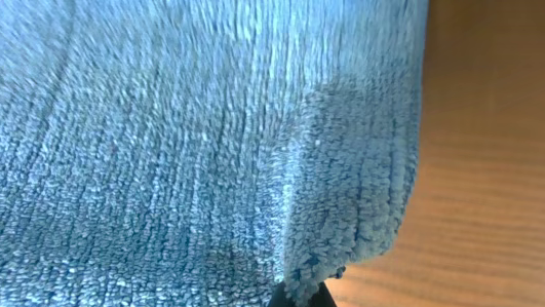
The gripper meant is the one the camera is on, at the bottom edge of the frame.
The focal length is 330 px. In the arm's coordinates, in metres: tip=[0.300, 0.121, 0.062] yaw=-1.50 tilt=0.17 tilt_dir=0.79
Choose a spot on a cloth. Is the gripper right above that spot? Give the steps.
Cloth: at (195, 126)
Going straight down, the gripper lands at: (314, 209)
Error right in the image ≈ -0.054 m
Error up in the image ≈ 0.041 m
Image right, in the arm's axes = (cos(yaw), sin(yaw)) = (cos(-1.50), sin(-1.50)) = (0.071, -0.997)
Image up, in the arm's axes = (-sin(yaw), cos(yaw)) = (0.997, 0.071)
Move = error right × image right + error up × image up = -0.054 × (0.071, -0.997) + 0.041 × (0.997, 0.071) = (0.037, 0.057) m
Target = tip + move = (0.300, 0.121) + (0.037, 0.057) = (0.337, 0.178) m
Distance to move = √(0.037² + 0.057²) = 0.068 m
Lined up (within 0.02 m)? 0.068 ≥ 0.02, so no
